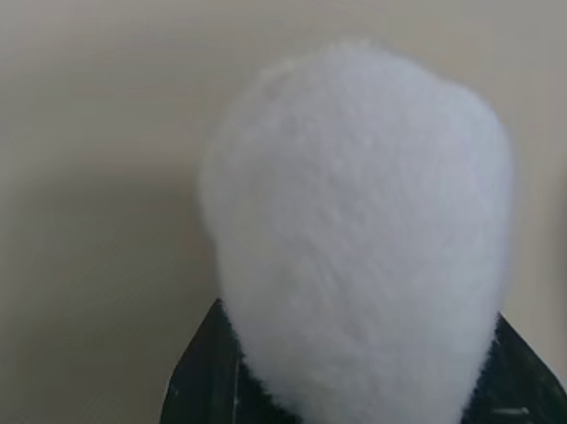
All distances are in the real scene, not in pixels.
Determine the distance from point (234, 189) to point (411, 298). 2.0 cm
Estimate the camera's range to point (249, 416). 6.1 cm
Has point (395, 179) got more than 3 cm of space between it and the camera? Yes
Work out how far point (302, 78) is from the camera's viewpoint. 6.6 cm
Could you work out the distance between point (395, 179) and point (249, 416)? 2.6 cm
